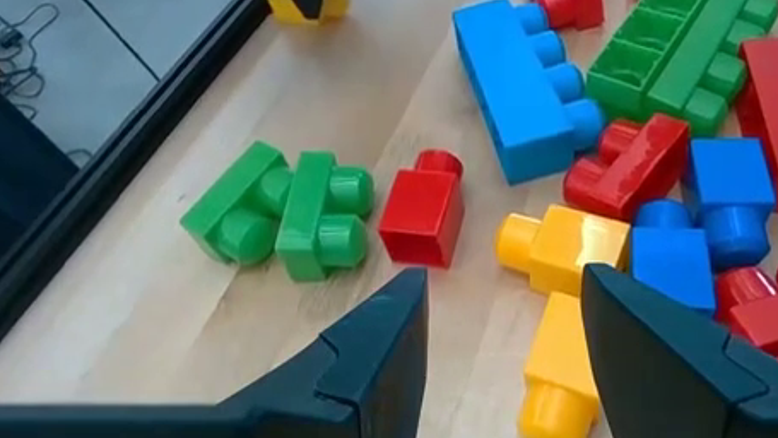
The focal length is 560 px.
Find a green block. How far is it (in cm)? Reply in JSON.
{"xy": [320, 238], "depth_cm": 27.5}
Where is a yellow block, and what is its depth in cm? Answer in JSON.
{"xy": [548, 248], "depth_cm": 24.5}
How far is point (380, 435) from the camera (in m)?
0.070
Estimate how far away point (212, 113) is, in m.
0.390
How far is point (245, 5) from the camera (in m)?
0.435
